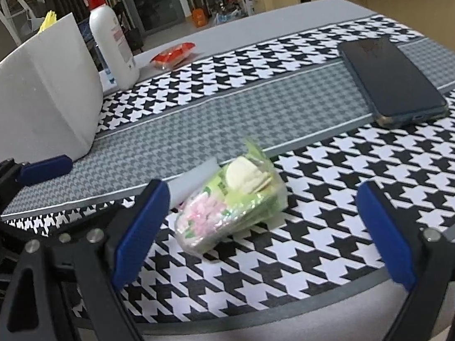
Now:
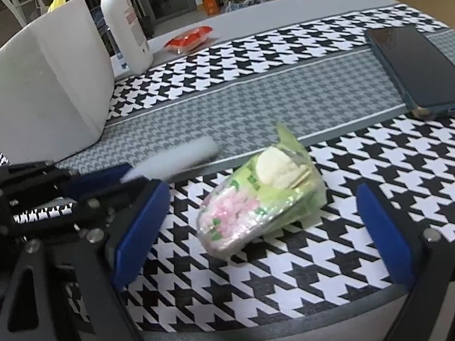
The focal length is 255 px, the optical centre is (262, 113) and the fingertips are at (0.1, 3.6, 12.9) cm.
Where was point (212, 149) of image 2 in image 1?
[190, 159]
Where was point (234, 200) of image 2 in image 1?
[206, 204]
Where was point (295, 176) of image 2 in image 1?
[258, 183]
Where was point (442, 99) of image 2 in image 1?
[408, 108]
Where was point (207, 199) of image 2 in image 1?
[184, 204]
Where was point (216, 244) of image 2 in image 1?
[189, 241]
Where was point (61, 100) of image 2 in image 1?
[54, 115]
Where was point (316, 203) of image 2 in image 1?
[278, 206]
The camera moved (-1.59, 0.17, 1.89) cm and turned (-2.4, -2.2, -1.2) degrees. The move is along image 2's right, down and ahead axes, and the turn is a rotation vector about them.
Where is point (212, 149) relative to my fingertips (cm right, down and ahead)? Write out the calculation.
Same point in image 1: (190, 159)
Lens distortion: too large to triangulate
Depth by eye: about 19.6 cm
Right of the camera = (x - centre x) * depth / focal length = (212 - 262) * 19.6 / 255 = -3.8 cm
Down from the camera = (y - centre y) * depth / focal length = (149 - 113) * 19.6 / 255 = 2.8 cm
From the fingertips = (right, down, depth) - fingertips = (-3.8, 2.8, 19.6) - (0.1, 3.6, 12.9) = (-3.9, -0.8, 6.7) cm
Is that point where the fingertips would close? no
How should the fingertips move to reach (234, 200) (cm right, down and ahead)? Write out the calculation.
Same point in image 1: (206, 204)
Lens distortion: too large to triangulate
Depth by eye: about 14.3 cm
Right of the camera: about -1.6 cm
Down from the camera: about 5.1 cm
From the fingertips = (right, down, depth) - fingertips = (-1.6, 5.1, 14.3) - (0.1, 3.6, 12.9) = (-1.7, 1.5, 1.4) cm
Is that point where the fingertips would close? maybe
